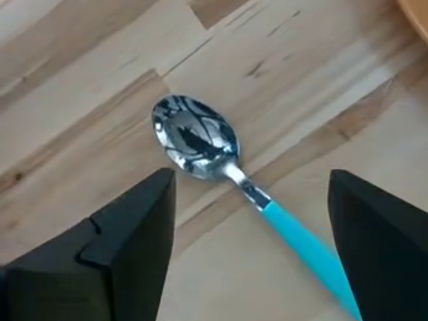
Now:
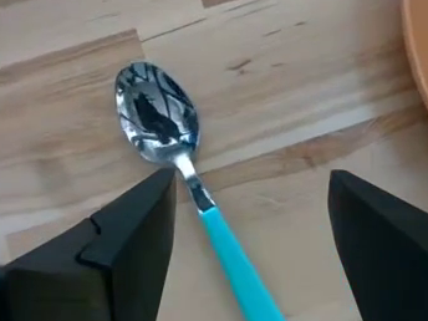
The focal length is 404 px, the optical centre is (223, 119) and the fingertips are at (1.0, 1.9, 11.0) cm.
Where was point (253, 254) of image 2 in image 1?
[319, 232]
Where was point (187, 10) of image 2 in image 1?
[192, 36]
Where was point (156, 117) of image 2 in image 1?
[197, 140]
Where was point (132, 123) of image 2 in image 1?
[179, 152]
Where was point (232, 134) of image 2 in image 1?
[267, 133]
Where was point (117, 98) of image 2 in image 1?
[158, 134]
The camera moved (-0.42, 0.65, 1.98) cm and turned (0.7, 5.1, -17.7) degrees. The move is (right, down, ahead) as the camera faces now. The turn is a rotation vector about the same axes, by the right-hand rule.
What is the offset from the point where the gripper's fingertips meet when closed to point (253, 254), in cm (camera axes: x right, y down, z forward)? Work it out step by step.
Match in image 1: (319, 232)
Lens distortion: small
Corrected for the turn = (319, 232) rotated by (-0.7, -5.1, 17.7) degrees = (244, 254)
Shift in x = 244 − 253 = -9 px, too small to triangulate
Depth by eye ≈ 22.0 cm
Right of the camera = (x − centre x) × depth ÷ focal length = (253 − 223) × 22.0 ÷ 404 = 1.6 cm
Down from the camera = (y − centre y) × depth ÷ focal length = (254 − 119) × 22.0 ÷ 404 = 7.4 cm
From the fingertips = (right, down, depth) − fingertips = (1.6, 7.4, 22.0) − (1.0, 1.9, 11.0) = (0.6, 5.5, 11.0) cm
Would the fingertips close on that exact spot? no
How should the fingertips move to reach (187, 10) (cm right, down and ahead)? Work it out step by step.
Match in image 1: (192, 36)
Lens distortion: small
Corrected for the turn = (192, 36) rotated by (-0.7, -5.1, 17.7) degrees = (182, 29)
Shift in y = 29 − 10 = 19 px
Pixels from centre = 29 − 119 = -90 px
Depth = (focal length × move down − pixels from centre × move ahead) ÷ shift = (404 × 0.65 − (-90) × 1.98) ÷ 19 = (262.6 − (-178.2)) ÷ 19 = 440.8 ÷ 19 = 23.2 cm
Right of the camera = (x − centre x) × depth ÷ focal length = (187 − 223) × 23.2 ÷ 404 = -2.1 cm
Down from the camera = (y − centre y) × depth ÷ focal length = (10 − 119) × 23.2 ÷ 404 = -6.3 cm
From the fingertips = (right, down, depth) − fingertips = (-2.1, -6.3, 23.2) − (1.0, 1.9, 11.0) = (-3.1, -8.2, 12.2) cm
Would the fingertips close on that exact spot? no
